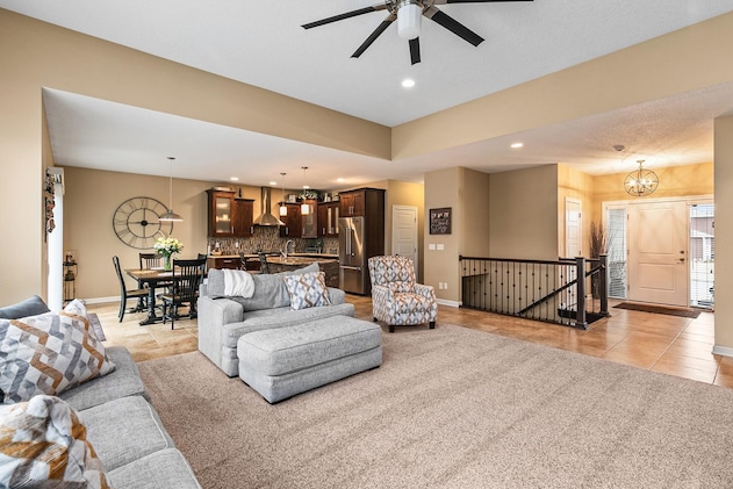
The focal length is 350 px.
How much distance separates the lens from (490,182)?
24.8ft

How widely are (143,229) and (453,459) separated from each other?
7868 millimetres

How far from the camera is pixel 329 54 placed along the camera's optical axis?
362 cm

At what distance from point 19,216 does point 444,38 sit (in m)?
4.13

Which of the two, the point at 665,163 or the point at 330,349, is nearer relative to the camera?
the point at 330,349

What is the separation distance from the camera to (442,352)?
3.95 metres

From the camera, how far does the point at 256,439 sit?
2278 millimetres

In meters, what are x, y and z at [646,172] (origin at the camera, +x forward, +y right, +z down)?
(6.29, 5.01, -1.29)

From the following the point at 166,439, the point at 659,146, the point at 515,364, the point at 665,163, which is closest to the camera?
the point at 166,439

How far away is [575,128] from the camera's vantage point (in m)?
4.34

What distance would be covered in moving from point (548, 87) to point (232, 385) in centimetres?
467

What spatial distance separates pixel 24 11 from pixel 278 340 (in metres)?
3.57

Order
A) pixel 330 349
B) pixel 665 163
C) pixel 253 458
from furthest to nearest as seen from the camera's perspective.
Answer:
pixel 665 163 → pixel 330 349 → pixel 253 458

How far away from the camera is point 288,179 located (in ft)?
26.5

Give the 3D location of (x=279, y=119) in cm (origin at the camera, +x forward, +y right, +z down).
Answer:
(464, -115, -166)

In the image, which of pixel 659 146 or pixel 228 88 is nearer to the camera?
pixel 228 88

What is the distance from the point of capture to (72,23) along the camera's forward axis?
10.5 ft

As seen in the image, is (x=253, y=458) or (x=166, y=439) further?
(x=253, y=458)

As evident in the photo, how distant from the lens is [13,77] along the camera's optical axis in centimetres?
307

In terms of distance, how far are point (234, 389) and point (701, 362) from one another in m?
4.72

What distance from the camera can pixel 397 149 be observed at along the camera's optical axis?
19.6 ft

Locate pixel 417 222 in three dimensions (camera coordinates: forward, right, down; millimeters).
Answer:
(8875, 1289, -556)

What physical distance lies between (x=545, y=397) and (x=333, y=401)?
5.62ft
